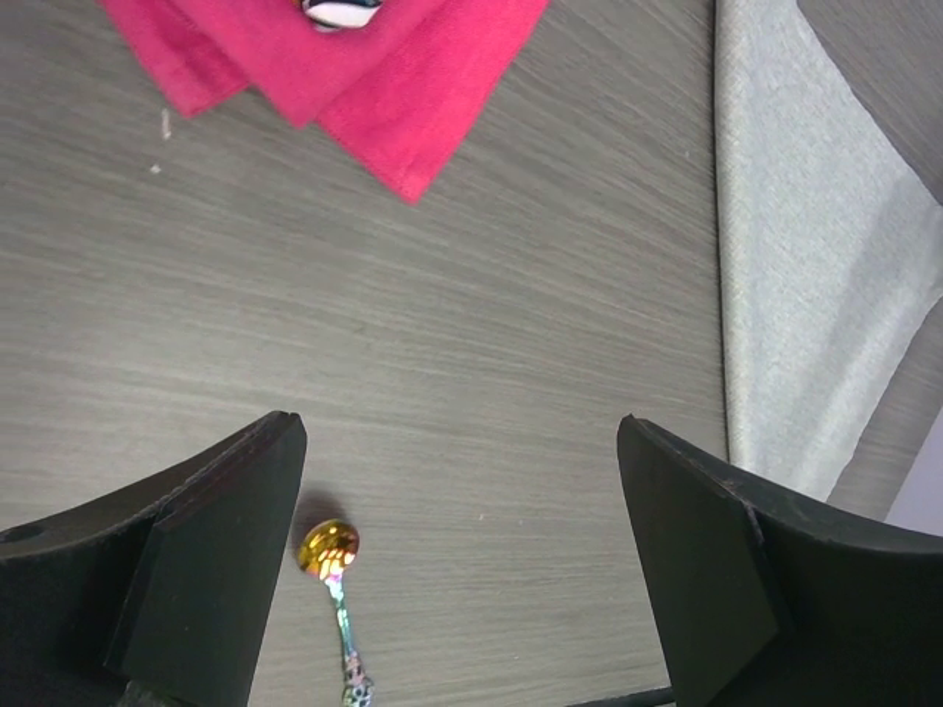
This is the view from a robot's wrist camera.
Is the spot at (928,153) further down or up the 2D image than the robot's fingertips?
Up
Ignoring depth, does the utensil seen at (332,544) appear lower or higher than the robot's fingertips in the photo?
Lower
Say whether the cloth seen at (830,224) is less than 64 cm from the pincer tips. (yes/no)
Yes
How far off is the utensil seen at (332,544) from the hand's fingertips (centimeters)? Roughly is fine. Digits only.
18
